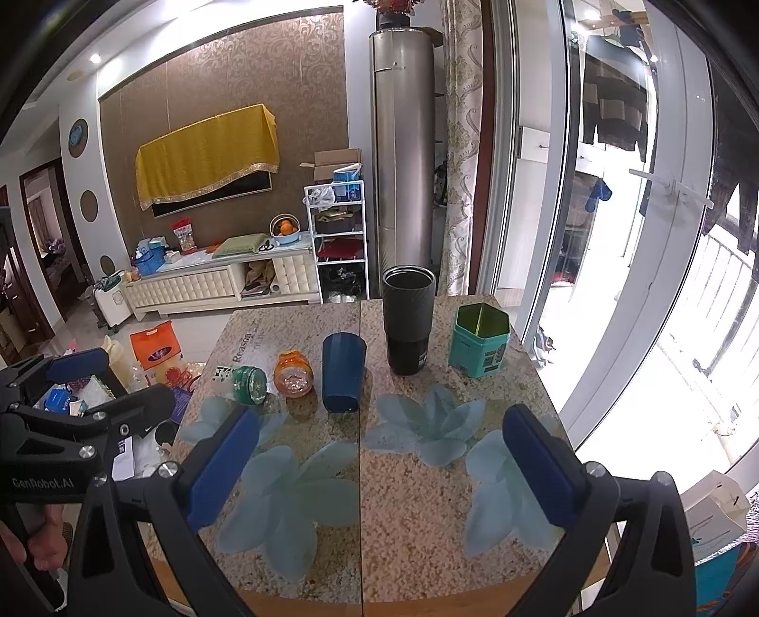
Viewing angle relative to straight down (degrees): 54
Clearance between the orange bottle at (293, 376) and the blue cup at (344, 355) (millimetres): 23
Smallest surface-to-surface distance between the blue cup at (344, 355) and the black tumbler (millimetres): 32
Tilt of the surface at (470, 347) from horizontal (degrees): 88
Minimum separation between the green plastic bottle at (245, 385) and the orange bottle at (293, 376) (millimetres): 26
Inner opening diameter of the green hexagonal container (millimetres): 93
